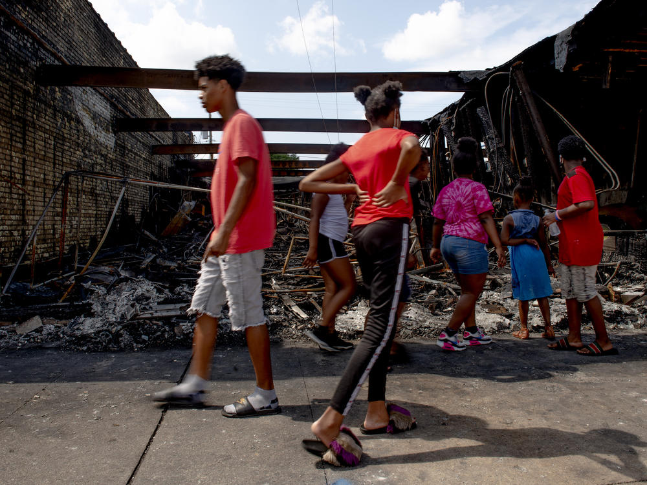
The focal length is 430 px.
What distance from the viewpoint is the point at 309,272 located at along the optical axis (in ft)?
23.7

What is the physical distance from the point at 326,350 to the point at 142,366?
1.55 metres

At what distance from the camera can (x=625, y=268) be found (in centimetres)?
712

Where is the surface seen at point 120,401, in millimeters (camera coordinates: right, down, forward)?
(-1281, 1007, 2711)

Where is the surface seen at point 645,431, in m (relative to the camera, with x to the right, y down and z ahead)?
(1.69, 0.99, 2.25)

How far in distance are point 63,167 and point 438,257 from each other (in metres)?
7.30

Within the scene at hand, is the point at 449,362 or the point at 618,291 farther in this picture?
the point at 618,291

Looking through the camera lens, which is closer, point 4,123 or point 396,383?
point 396,383

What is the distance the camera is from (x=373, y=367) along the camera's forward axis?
85.9 inches

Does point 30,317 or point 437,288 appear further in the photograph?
point 437,288

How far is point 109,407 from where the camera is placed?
2.62 m

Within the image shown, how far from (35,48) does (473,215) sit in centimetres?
748

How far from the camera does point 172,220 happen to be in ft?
43.4

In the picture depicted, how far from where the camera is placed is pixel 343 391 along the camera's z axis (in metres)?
2.00

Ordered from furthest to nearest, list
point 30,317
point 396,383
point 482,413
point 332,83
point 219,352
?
point 332,83 → point 30,317 → point 219,352 → point 396,383 → point 482,413

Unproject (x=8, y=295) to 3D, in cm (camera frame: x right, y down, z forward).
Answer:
(-389, 66, 529)

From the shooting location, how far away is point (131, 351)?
3.97 meters

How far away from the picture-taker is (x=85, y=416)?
2.48 metres

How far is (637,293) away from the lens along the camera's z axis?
5.48 meters

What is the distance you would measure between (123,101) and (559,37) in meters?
10.5

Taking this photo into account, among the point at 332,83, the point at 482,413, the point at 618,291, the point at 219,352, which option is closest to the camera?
the point at 482,413

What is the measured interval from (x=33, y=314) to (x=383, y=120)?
4474mm

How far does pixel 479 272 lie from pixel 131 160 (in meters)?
11.4
